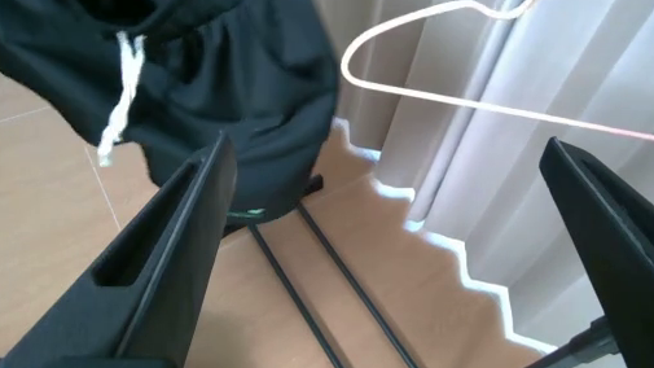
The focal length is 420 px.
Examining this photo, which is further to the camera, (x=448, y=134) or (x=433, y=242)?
(x=433, y=242)

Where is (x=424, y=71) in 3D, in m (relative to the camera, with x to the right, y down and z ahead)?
(0.239, -0.274, 0.999)

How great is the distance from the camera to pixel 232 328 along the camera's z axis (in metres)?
1.132

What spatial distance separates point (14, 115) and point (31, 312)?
0.728 metres

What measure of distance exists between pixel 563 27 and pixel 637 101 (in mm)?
171

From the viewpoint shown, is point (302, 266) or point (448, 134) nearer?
point (448, 134)

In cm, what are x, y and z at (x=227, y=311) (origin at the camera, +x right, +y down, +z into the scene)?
(-26.7, 34.6, 115.8)

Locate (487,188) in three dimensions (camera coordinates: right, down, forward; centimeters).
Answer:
(40.1, 1.2, 101.1)

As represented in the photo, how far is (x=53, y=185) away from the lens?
1.333 metres

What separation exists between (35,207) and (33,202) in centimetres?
2.1

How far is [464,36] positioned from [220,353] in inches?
37.96

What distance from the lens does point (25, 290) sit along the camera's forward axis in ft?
3.782

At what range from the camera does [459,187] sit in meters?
1.081

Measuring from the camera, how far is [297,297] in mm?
1173

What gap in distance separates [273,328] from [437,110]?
0.716 meters

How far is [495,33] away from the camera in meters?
0.781

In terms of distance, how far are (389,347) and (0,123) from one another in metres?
1.449

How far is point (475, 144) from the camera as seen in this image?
958 mm

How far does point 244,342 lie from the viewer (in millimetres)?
1115

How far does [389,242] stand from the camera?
1304 mm
